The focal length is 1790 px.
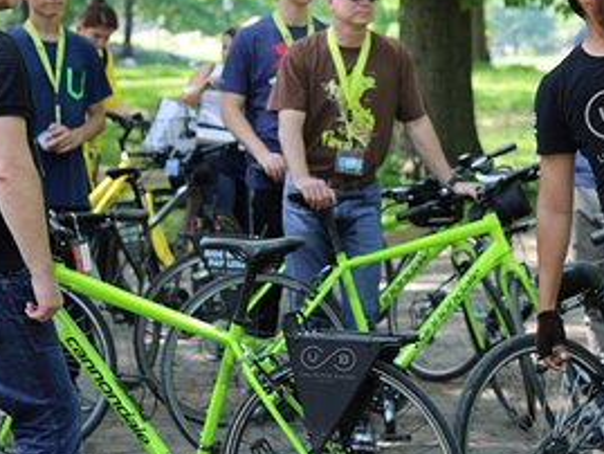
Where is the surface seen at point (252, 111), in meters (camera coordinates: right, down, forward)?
(-0.23, -0.54, 8.39)

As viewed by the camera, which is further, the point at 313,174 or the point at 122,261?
the point at 122,261

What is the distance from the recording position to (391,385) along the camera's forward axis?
5.42 m

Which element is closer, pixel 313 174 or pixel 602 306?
pixel 602 306

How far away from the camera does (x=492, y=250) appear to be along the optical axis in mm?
6930

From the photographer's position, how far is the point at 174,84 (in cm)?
3752

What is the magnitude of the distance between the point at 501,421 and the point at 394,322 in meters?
1.98

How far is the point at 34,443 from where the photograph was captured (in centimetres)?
516

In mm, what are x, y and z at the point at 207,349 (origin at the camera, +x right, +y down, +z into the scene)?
(-314, 409, 6052)

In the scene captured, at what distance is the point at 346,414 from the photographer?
5.43m

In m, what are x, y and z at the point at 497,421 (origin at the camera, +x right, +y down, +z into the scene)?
(0.66, 0.65, 6.00)

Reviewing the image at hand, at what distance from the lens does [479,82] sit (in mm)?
34096

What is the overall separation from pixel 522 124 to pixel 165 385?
19459 mm

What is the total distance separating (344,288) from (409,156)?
10.3m

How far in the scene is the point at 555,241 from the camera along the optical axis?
5479mm

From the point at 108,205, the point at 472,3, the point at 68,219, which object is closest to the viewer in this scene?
the point at 68,219

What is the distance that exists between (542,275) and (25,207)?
5.35 ft

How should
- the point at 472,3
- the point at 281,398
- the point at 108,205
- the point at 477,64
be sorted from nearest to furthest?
1. the point at 281,398
2. the point at 108,205
3. the point at 472,3
4. the point at 477,64

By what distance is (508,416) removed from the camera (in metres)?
5.97

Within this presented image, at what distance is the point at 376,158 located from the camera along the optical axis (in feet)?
25.2

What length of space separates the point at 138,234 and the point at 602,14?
5005 millimetres

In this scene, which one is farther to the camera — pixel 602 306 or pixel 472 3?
pixel 472 3

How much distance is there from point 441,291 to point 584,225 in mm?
665
